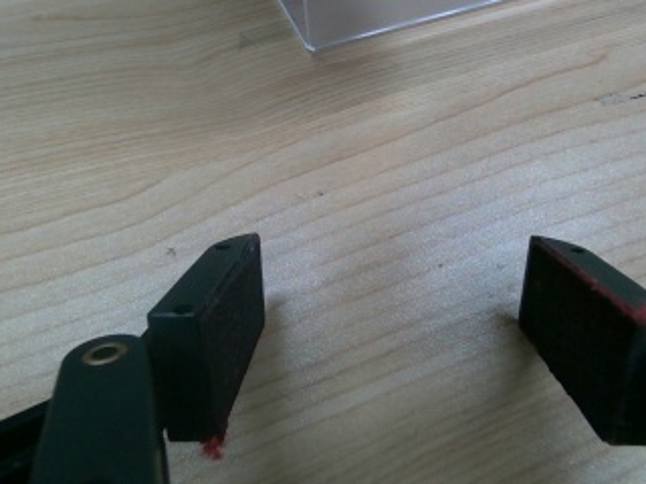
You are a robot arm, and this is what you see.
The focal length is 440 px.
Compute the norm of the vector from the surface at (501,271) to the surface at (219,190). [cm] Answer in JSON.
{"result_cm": 10.5}

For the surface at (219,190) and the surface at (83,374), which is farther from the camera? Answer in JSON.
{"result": "surface at (219,190)"}

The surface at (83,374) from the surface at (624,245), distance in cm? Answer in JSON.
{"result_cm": 16.9}

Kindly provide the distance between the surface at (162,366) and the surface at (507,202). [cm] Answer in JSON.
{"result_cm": 13.5}

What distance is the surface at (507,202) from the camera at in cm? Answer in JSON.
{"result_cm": 16.1}

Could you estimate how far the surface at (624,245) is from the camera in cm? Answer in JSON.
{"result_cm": 15.2}

